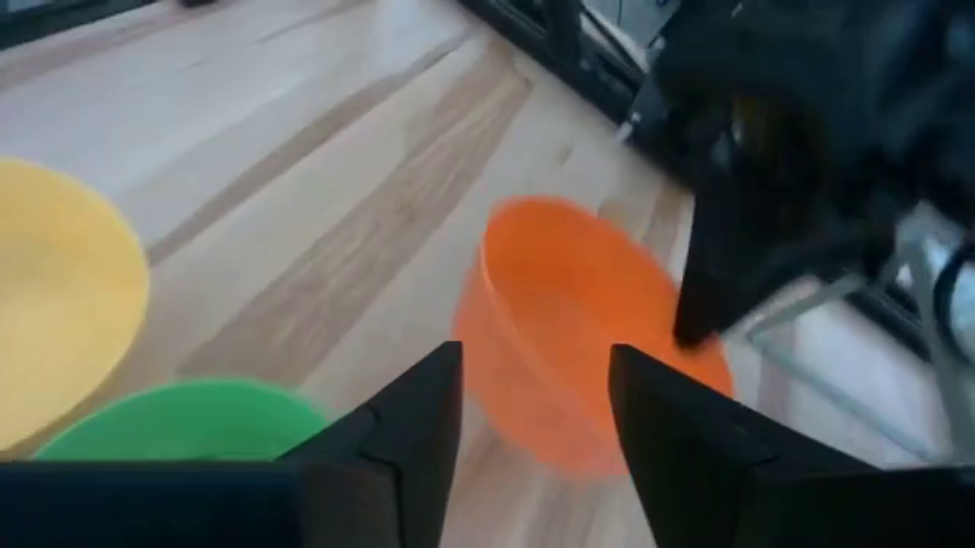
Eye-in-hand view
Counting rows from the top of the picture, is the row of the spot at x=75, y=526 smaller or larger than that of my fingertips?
Larger.
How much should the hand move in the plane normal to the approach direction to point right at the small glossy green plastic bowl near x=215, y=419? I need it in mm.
123mm left, 68mm down.
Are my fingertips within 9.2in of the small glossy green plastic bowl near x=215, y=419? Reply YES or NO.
YES.
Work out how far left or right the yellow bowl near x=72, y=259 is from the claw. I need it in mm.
197mm left.
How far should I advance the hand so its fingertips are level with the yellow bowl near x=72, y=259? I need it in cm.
Roughly 10.9cm.
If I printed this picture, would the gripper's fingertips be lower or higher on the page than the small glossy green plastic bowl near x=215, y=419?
Higher.
